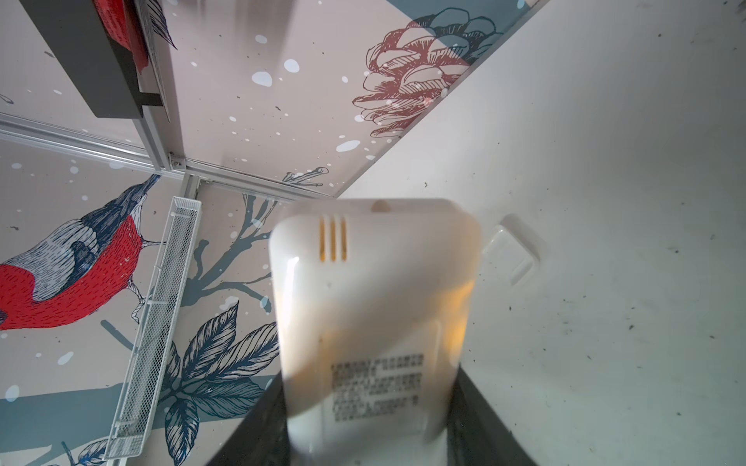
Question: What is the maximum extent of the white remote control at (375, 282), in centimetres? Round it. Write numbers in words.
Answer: seven centimetres

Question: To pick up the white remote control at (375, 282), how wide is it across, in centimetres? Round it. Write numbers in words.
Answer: five centimetres

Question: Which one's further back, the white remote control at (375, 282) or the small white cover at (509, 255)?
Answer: the small white cover

